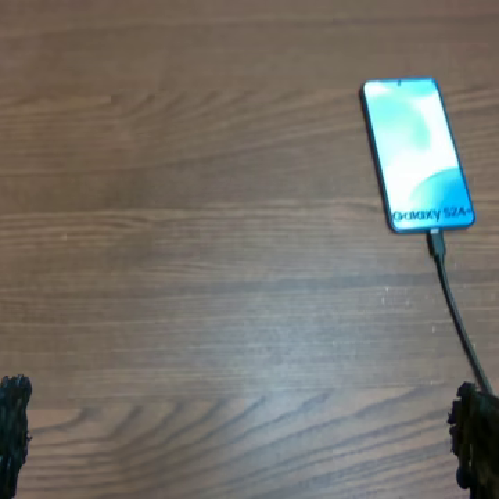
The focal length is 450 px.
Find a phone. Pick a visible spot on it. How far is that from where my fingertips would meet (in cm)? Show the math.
Where the fingertips would meet: pixel (240, 409), depth ~ 9.5 cm
Phone: pixel (424, 186), depth ~ 39.9 cm
Ahead = object depth - fingertip depth = 39.9 - 9.5 = 30.4 cm
Right of the fingertips ~ 16.0 cm
Down from the fingertips ~ -9.1 cm
Distance = sqrt(ahead**2 + right**2 + down**2) = sqrt(30.4**2 + 16.0**2 + (-9.1)**2) = 35.5 cm
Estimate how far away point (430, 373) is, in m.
0.351
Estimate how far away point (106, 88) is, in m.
0.437
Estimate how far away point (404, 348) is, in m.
0.357
